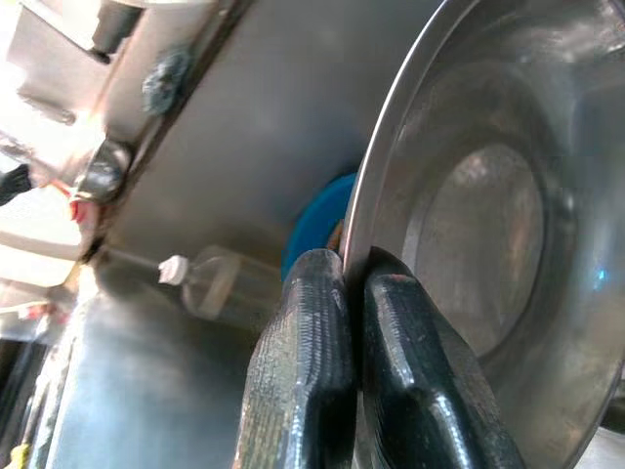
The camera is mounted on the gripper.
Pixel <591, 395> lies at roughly 16.8cm from the camera.
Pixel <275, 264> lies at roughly 46.8cm from the camera.
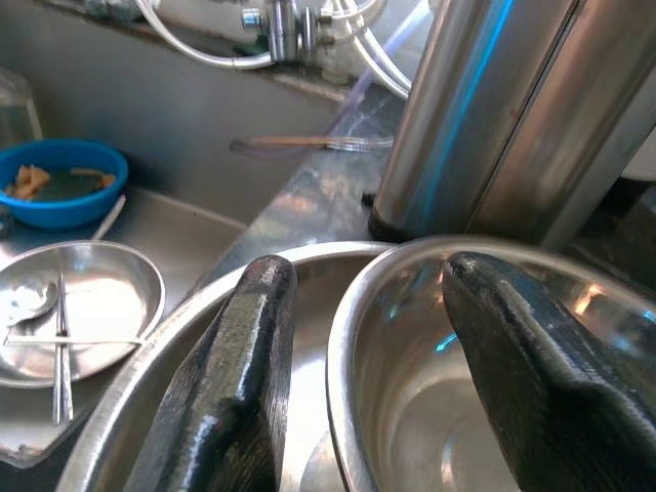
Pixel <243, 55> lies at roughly 46.4cm from the camera.
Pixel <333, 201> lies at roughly 25.9cm from the camera.
